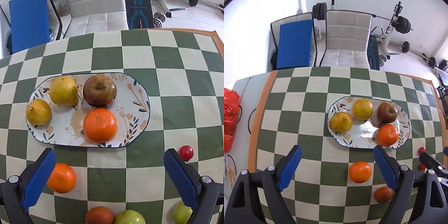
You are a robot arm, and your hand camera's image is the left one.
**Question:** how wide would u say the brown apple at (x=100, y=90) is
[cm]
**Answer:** 6.3 centimetres

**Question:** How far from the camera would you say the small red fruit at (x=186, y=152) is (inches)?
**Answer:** 9.3 inches

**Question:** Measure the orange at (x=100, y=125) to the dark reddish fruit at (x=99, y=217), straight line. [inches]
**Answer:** 6.7 inches

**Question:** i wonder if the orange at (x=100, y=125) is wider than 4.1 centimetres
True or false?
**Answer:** true

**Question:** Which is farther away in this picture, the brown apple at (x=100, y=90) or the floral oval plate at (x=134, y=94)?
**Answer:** the floral oval plate

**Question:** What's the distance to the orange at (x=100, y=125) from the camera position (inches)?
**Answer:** 9.3 inches

